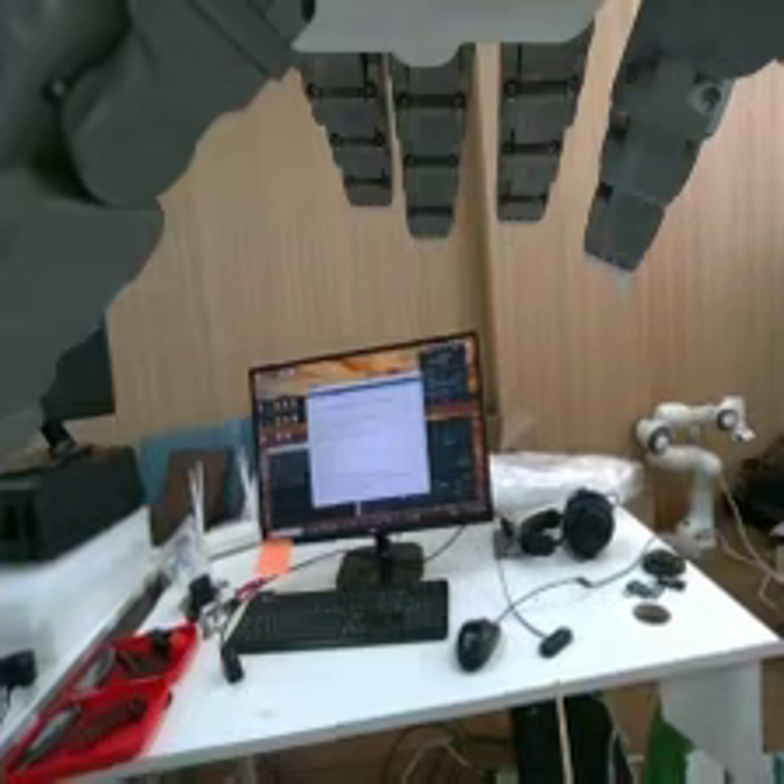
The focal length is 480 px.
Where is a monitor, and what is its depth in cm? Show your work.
Location: (393, 439)
Opposite edges: (260, 469), (483, 451)
Size in the image = sqrt((483 - 260)^2 + (469 - 451)^2) = 224 px
Real size: about 51.2 cm
Depth = focal length * real size / size in the image = 480 * 51.2 / 224 = 109.7 cm
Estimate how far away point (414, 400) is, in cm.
107.0
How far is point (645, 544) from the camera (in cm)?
104.0
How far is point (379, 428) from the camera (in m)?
1.080
